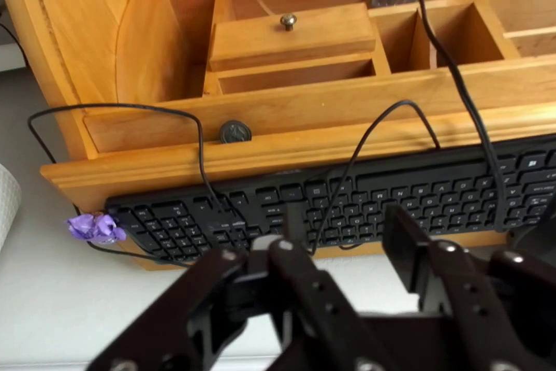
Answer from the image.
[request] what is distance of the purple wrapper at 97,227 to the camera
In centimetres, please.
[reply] Approx. 39.1cm
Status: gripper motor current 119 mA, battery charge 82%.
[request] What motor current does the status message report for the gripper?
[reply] The reported gripper motor current is 119 mA.
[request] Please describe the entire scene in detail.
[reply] A wooden desk organiser with compartments and a small drawer with a round metal knob stands on a white surface, with a black keyboard lying along its edge. Black cables loop across the keyboard and the wood, and a small purple object lies at the keyboard's end. Dark gripper parts extend into the foreground, and a round, dark, coin-like object rests on the wooden ledge.
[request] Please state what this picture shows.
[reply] The picture shows a black keyboard and cables alongside a wooden piece with compartments and a drawer, viewed from above a dark mechanical gripper.
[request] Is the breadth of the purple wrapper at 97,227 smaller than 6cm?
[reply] Yep
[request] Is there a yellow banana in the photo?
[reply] No, there is not.
